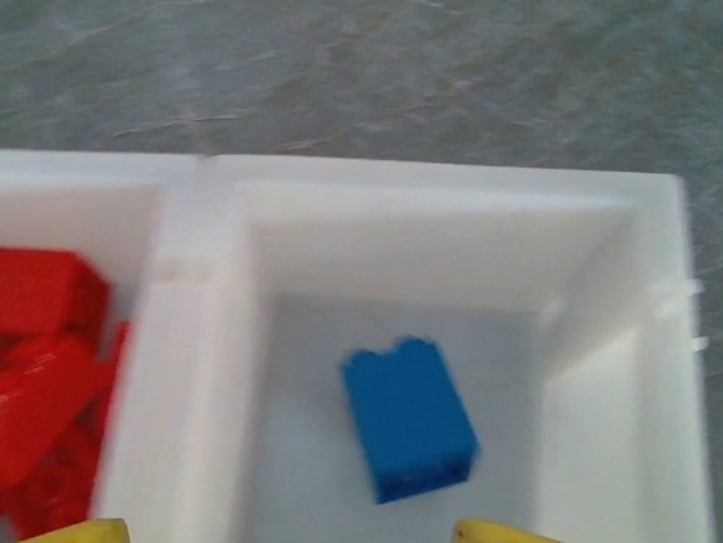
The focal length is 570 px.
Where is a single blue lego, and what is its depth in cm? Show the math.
Position in the image: (404, 418)
Opposite edges: (390, 348), (433, 490)
Span in pixels = sqrt((433 - 390)**2 + (490 - 348)**2) = 148 px
True span ~ 4.9 cm
Distance = focal length * true span / span in pixels = 570 * 4.9 / 148 = 18.9 cm
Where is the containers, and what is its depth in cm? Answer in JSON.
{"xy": [182, 412], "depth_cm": 13.3}
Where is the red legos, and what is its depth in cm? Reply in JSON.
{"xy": [7, 399], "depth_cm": 17.8}
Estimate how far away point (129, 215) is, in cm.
17.2
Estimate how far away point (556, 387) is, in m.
0.182
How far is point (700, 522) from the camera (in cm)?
11.4
